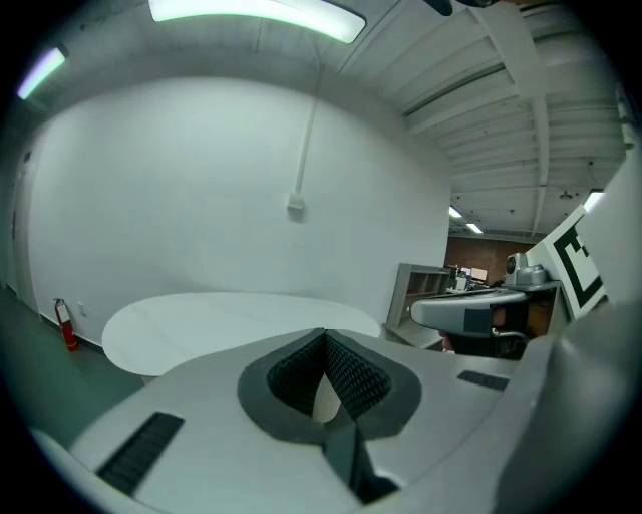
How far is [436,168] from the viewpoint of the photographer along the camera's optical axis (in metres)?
1.40

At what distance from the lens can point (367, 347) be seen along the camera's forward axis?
72 millimetres

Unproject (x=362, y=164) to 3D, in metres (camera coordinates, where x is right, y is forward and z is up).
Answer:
(0.299, 1.010, 0.683)

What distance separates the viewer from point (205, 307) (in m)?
0.57

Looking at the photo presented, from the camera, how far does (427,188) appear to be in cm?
135.0

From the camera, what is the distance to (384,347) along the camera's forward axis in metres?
0.07

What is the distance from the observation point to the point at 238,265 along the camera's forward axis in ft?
2.64

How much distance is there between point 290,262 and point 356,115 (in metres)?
1.25

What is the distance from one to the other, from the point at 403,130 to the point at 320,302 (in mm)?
1752

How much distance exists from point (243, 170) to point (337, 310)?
96.3 centimetres

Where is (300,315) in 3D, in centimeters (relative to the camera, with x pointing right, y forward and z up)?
(-10.8, 69.4, -29.4)

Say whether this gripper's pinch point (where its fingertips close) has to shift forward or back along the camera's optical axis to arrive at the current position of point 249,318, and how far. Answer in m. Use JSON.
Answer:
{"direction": "forward", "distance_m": 0.472}

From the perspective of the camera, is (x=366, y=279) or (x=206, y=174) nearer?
(x=206, y=174)

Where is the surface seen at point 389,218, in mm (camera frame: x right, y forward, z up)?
(559, 1178, 307)

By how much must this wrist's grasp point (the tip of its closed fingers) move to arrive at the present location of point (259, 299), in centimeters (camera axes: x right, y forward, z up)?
(-36.1, 67.4, -19.5)

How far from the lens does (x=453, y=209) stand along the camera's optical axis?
231.9 centimetres

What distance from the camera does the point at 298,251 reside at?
93.0 cm

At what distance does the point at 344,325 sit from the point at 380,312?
0.80 m

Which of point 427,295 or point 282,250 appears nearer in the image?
point 282,250

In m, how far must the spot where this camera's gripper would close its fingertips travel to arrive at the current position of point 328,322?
0.62

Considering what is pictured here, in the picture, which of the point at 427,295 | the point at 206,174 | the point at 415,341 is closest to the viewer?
the point at 206,174

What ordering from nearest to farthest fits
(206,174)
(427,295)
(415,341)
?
(206,174)
(415,341)
(427,295)

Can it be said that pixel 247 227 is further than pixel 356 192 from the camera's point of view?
No

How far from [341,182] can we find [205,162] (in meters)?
0.86

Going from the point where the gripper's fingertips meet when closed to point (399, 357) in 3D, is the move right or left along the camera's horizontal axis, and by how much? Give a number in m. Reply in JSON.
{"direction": "right", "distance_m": 0.028}

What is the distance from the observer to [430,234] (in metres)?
1.46

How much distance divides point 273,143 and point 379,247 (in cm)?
106.3
